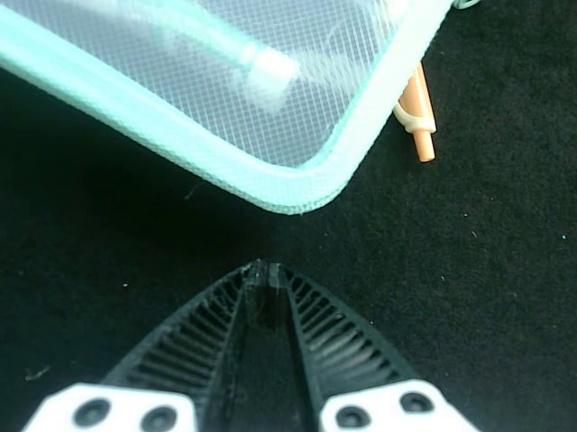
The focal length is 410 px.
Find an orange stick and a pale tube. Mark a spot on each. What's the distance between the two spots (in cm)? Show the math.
Orange stick: at (421, 121), depth ≈ 16.1 cm
Pale tube: at (236, 53), depth ≈ 16.3 cm
Gap in the image plane ≈ 7.8 cm
Depth gap = 16.3 − 16.1 = 0.2 cm
Straight-line distance = √(gap in the image plane² + depth gap²) = √(7.8² + 0.2²) = 7.8 cm
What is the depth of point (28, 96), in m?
0.16
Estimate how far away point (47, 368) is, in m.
0.15
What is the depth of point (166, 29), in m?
0.16
